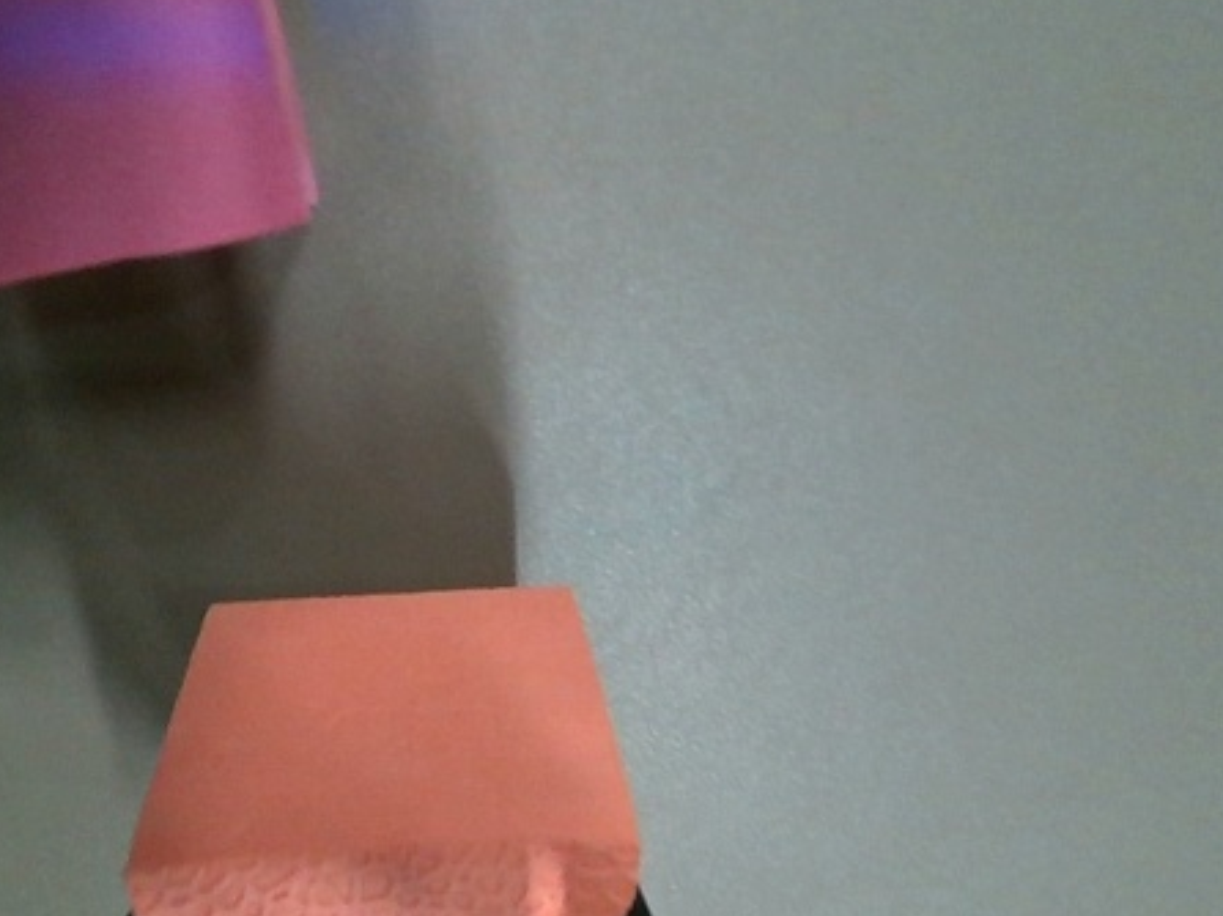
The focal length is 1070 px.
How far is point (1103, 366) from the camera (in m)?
0.198
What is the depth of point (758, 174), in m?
0.181
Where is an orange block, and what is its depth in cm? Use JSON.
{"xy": [388, 857], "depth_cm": 11.7}
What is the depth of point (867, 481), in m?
0.200
